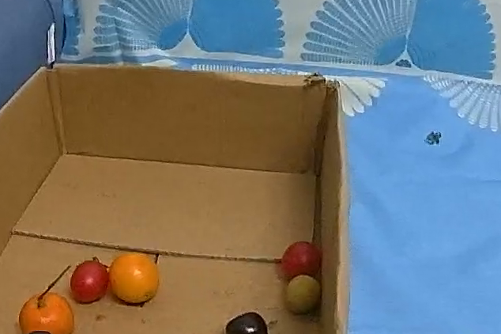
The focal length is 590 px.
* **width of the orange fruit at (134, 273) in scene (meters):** 0.04
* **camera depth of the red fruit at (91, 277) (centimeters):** 44
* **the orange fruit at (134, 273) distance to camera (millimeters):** 433
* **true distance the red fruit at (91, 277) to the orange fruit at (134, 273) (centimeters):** 4
